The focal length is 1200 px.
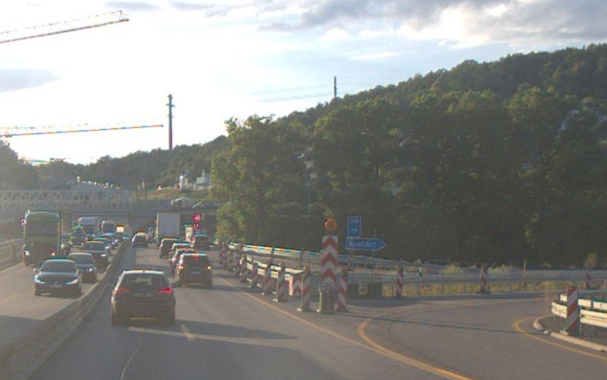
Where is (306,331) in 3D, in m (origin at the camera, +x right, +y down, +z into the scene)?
(0.08, 3.50, 31.46)

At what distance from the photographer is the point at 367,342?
27.2 m

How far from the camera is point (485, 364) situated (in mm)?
21761

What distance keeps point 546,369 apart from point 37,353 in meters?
8.64

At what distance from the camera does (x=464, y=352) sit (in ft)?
82.1

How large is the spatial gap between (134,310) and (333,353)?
8.67 m

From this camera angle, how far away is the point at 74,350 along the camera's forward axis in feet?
74.9

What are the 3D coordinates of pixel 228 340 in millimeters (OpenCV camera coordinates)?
(-1675, 3227, 27051)

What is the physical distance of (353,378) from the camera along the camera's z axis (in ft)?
59.8

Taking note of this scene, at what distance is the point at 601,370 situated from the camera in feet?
69.3

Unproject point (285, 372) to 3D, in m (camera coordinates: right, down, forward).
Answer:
(-0.27, 2.73, 18.82)

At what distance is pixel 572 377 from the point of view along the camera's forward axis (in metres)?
19.4

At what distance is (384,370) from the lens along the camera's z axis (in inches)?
788

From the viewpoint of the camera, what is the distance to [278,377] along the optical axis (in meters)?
18.0
